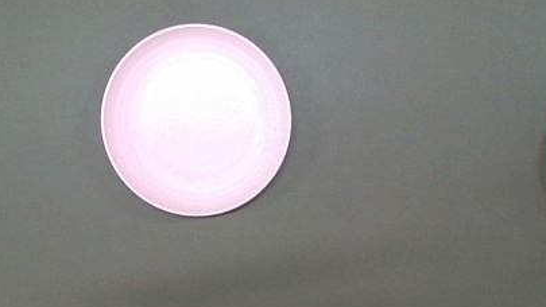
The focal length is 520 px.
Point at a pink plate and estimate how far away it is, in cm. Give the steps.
Pixel: (196, 107)
Endpoints: (196, 24), (196, 216)
Size in pixels = 216 - 24 = 192 px
Physical size ≈ 19.7 cm
Distance from the camera = focal length × physical size / size in pixels = 520 × 19.7 / 192 = 53.4 cm
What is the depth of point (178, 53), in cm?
54.6
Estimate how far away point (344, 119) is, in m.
0.564
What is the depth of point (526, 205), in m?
0.576
